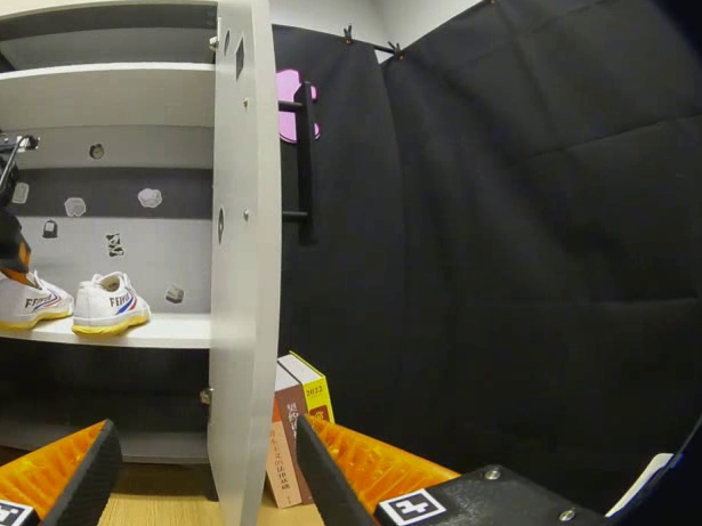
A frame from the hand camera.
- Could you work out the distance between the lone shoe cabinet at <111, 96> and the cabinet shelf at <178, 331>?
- 48.3 cm.
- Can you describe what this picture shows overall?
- A white cabinet with an open door stands on the left, with a pair of white sneakers on one of its shelves. A few thick books stand beside the door, and black cloth hangs behind them and across the right side. Orange and black gripper fingers reach in from the bottom, and part of another gripper shows at the left edge.
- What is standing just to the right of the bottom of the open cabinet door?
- A few thick books are standing there.
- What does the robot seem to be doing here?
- It seems to be putting shoes into a cabinet or taking them out.
